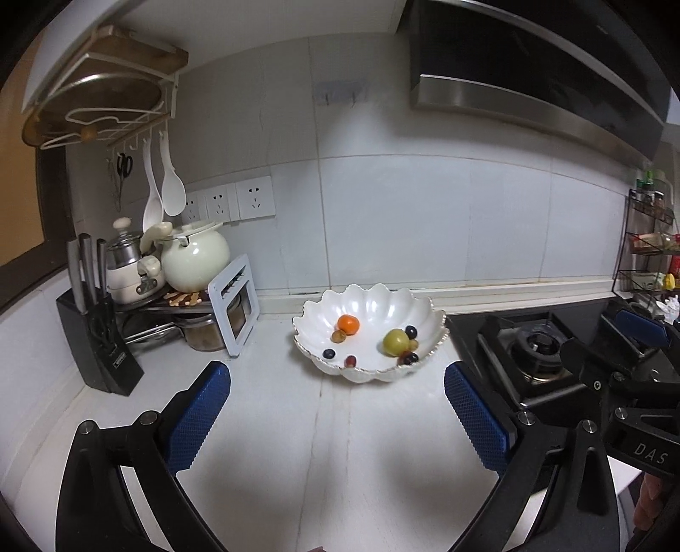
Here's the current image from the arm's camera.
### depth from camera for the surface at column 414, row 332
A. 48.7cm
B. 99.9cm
A

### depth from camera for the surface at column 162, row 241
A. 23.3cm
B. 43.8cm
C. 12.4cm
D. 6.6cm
B

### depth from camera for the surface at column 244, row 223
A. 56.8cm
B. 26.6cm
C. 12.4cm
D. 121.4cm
A

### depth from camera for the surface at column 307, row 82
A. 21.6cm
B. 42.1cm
B

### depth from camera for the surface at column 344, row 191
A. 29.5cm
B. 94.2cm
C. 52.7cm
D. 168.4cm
C

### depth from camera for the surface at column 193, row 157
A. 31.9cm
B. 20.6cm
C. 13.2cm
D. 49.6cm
D

